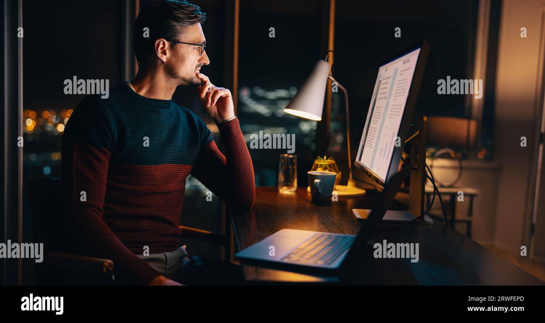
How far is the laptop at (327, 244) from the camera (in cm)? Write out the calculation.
Opposite edges: (235, 256), (410, 170)
Real size ≈ 42.0 cm
Size in the image = √((410 − 235)² + (256 − 170)²) = 195 px
Focal length ≈ 390 px
Distance from the camera = focal length × real size ÷ size in the image = 390 × 42.0 ÷ 195 = 84.0 cm
